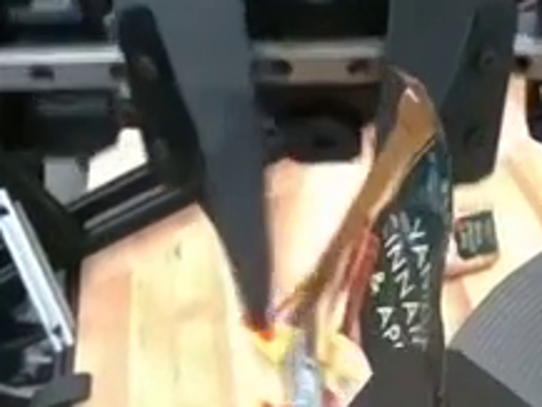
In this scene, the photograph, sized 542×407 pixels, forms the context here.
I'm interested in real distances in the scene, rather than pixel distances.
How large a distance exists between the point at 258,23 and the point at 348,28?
0.075 ft

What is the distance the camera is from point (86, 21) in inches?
8.31

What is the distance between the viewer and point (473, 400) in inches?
3.33

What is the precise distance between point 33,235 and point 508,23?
63.9 cm

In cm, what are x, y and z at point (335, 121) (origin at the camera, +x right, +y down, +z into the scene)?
(1.8, -2.2, 22.3)

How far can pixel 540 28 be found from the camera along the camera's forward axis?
0.680ft

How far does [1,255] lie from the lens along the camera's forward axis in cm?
84.2

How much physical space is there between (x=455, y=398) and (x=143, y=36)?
127 mm

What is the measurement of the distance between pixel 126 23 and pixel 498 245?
16.85 inches

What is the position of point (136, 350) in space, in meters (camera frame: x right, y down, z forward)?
(-0.110, 0.123, 0.680)

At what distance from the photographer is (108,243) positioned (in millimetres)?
805

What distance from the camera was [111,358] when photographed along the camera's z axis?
68.9cm

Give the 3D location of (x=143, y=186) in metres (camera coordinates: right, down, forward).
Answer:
(-0.122, -0.016, 0.813)

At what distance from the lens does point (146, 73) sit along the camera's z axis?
19.4cm

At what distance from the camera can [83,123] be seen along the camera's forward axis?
23.4cm

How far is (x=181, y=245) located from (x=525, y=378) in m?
0.36

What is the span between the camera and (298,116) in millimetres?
227

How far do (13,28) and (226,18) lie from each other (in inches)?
2.42
